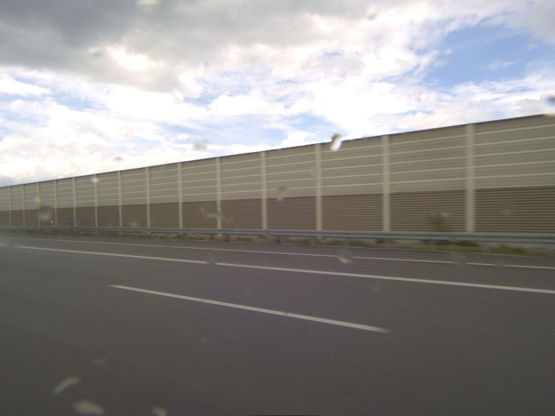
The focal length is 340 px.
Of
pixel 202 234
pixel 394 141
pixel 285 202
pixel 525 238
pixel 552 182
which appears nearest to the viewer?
pixel 525 238

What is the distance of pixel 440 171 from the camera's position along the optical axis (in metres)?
16.9

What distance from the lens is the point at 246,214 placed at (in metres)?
23.4

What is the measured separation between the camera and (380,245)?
16.4 metres

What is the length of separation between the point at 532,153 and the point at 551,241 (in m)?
4.80

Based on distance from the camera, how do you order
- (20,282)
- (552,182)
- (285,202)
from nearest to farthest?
(20,282) < (552,182) < (285,202)

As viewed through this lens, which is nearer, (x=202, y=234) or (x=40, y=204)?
(x=202, y=234)

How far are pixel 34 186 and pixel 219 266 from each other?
41.2 meters

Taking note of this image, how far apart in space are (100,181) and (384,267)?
103ft

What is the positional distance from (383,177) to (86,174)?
2989cm

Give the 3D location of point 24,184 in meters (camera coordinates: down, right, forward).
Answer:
(-2.77, -31.11, 42.47)

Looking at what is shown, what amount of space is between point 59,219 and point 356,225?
111 ft

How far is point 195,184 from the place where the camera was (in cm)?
2626

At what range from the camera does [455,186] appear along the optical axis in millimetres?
16588

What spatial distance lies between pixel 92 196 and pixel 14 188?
61.2 ft

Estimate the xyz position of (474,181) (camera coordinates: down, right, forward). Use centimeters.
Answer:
(-122, 940, 1613)

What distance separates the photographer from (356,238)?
59.3 ft

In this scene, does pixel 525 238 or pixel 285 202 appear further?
pixel 285 202

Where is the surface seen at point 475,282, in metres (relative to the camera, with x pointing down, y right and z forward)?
(1.62, 4.47, 7.59)

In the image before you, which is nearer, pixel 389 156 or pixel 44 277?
pixel 44 277

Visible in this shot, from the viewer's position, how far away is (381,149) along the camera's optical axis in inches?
731

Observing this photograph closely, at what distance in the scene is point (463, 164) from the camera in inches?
646

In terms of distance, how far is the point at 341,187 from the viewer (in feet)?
65.1
